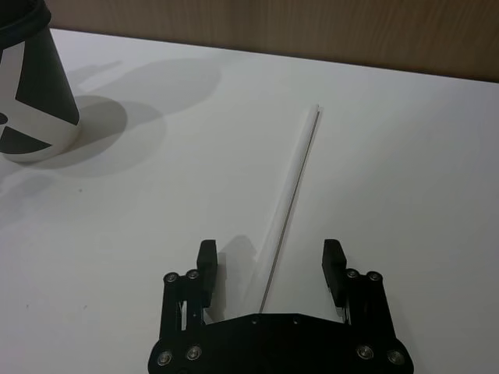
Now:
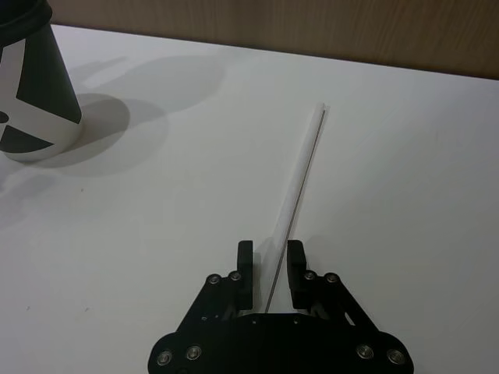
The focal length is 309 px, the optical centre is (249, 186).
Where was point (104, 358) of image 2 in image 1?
[100, 353]
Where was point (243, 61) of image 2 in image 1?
[239, 63]
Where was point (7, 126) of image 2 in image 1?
[6, 127]
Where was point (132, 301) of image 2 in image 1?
[129, 298]
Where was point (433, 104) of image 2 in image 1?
[426, 105]
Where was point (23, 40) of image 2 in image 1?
[23, 43]
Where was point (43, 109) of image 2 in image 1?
[41, 110]
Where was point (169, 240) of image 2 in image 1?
[166, 238]
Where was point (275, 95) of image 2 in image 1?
[271, 97]
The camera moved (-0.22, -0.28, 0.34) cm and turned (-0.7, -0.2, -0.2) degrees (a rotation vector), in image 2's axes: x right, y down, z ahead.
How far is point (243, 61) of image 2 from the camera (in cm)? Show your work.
Same point in image 1: (239, 63)
Lens distortion: small
Corrected for the turn = (239, 63) rotated by (0.7, 0.2, 0.2) degrees = (240, 59)
Shift in x = 240 - 243 = -3 px, too small to triangulate
Estimated depth ~ 31.9 cm
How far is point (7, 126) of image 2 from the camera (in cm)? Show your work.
Same point in image 1: (6, 127)
Lens distortion: small
Corrected for the turn = (6, 127) rotated by (0.7, 0.2, 0.2) degrees = (7, 122)
Shift in y = 122 - 126 = -4 px, too small to triangulate
Estimated depth ~ 19.5 cm
